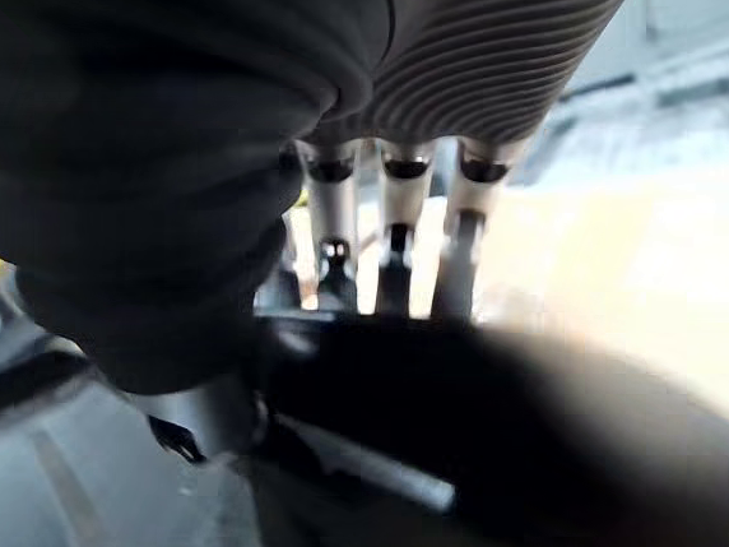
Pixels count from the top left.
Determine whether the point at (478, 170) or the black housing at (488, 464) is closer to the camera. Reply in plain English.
Of the point at (478, 170) and the black housing at (488, 464), nearest the camera position is the black housing at (488, 464).

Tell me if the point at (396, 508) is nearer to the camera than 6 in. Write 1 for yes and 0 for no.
1

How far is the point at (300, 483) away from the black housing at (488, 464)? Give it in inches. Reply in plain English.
The actual distance between the point at (300, 483) and the black housing at (488, 464) is close to 1.7 in.

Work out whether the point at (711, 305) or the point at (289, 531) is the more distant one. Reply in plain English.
Out of the point at (711, 305) and the point at (289, 531), the one further from the camera is the point at (711, 305).

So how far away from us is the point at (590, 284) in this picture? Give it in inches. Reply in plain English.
From where the picture was taken, the point at (590, 284) is about 6.2 in away.

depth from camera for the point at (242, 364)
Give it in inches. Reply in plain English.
In this image, the depth of the point at (242, 364) is roughly 3.5 in.

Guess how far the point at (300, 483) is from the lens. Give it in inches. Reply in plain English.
The z-distance from the camera to the point at (300, 483) is 3.4 in.

